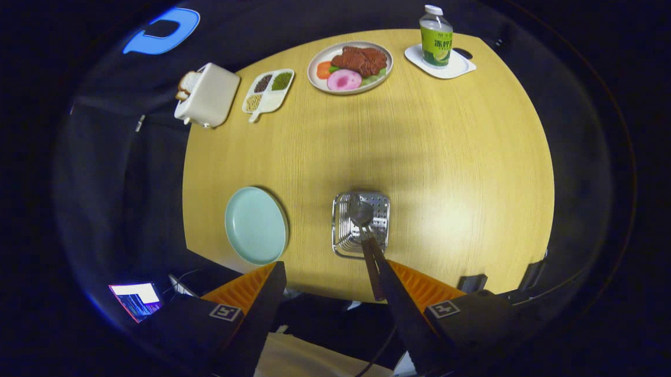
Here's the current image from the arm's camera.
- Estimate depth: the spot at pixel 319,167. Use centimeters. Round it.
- 38 cm.
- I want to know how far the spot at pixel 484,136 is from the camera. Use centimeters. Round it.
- 26 cm.
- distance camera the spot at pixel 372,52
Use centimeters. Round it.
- 32 cm.
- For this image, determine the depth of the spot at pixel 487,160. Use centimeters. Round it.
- 26 cm.
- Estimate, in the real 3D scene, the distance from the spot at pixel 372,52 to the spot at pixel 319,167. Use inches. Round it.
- 13 in.
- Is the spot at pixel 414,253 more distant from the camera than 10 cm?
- Yes.
